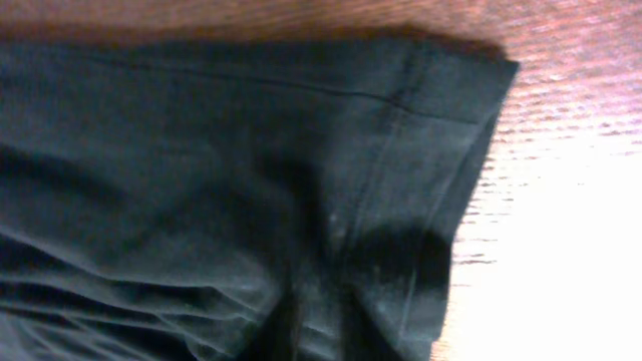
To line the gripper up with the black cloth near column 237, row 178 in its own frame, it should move 2.8 cm to the left and 2.4 cm up.
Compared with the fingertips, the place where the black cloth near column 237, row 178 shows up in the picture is higher.
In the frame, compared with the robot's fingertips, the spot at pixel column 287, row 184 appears higher.
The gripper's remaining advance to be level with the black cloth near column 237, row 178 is 3.1 cm.
